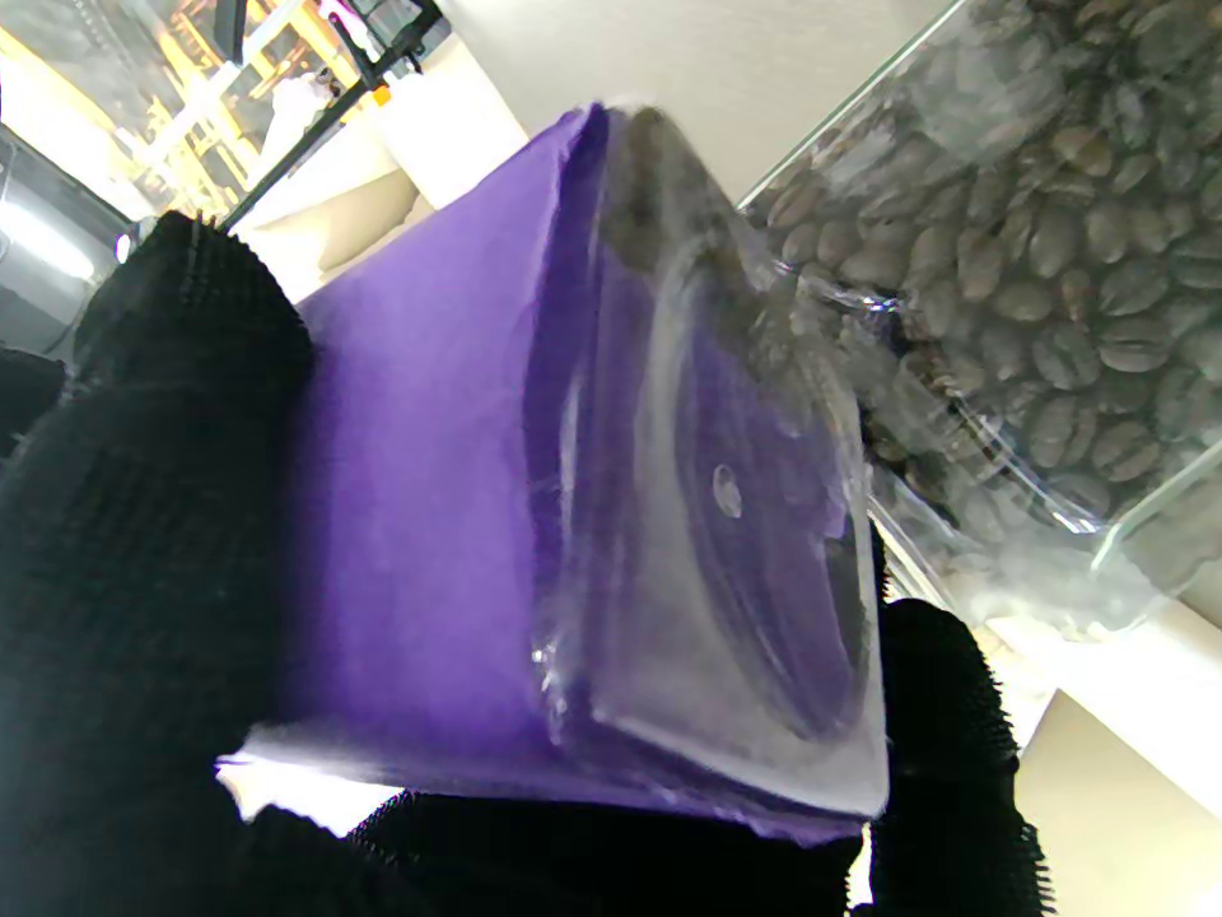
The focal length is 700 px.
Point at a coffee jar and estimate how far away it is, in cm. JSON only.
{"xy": [449, 510], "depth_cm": 5.9}
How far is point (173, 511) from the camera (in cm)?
5.8
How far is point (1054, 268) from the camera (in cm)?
10.5
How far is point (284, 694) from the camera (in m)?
0.062
